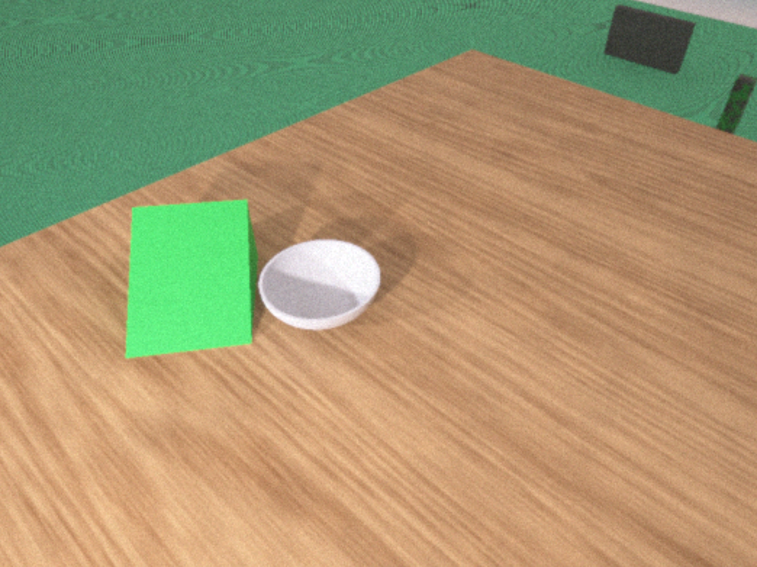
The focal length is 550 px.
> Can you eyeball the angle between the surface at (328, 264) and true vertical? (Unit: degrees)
44
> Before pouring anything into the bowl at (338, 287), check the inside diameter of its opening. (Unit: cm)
11.3
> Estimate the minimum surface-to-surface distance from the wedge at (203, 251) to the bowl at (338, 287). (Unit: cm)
1.4
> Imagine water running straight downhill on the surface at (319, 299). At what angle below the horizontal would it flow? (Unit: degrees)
0
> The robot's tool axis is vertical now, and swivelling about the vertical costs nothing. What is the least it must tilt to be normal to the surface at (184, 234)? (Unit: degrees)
31
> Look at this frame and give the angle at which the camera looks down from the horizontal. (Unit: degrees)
44
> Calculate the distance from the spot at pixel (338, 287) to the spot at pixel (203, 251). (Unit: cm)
14.1
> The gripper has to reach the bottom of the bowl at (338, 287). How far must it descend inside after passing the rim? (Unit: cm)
3.7
